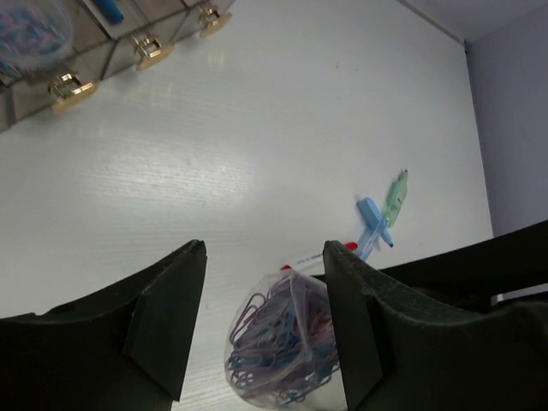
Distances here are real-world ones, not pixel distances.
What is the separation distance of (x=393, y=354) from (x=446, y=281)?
9.8 centimetres

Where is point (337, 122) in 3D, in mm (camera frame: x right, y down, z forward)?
(86, -122, 468)

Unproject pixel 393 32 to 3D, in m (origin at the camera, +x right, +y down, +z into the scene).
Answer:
(0.211, -0.320, 0.599)

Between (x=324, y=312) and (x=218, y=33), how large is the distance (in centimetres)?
34.1

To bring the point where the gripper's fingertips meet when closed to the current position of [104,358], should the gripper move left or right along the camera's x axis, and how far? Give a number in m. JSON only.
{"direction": "left", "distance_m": 0.027}

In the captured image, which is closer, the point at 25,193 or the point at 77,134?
the point at 25,193

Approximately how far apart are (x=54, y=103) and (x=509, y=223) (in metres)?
0.861

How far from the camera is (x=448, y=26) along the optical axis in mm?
766

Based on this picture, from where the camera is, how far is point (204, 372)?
0.999 feet

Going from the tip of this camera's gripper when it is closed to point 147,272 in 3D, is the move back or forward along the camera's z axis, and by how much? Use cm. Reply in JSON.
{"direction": "back", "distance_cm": 4.6}

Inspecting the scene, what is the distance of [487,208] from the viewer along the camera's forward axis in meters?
0.720

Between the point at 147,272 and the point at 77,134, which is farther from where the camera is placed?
the point at 77,134

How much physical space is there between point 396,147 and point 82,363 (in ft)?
1.820

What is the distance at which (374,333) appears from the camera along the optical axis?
0.073 m

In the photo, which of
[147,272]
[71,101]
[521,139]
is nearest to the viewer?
[147,272]

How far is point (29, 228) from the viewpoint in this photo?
0.244m

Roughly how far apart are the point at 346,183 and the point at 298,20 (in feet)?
0.764

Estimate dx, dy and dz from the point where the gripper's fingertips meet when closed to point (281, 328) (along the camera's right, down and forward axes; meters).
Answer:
(0.008, 0.037, 0.002)

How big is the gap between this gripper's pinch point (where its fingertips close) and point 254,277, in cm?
21.0

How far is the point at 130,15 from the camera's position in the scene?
31.4cm

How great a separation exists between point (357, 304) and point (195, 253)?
0.068 meters

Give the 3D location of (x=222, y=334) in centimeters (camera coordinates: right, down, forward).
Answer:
(-5.2, 11.9, 32.0)

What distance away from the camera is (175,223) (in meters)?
0.310

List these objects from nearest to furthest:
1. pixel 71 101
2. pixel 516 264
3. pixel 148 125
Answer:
pixel 516 264 < pixel 71 101 < pixel 148 125

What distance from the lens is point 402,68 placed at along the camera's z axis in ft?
1.955

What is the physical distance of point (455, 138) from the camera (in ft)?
2.234

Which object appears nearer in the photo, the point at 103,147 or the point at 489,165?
the point at 103,147
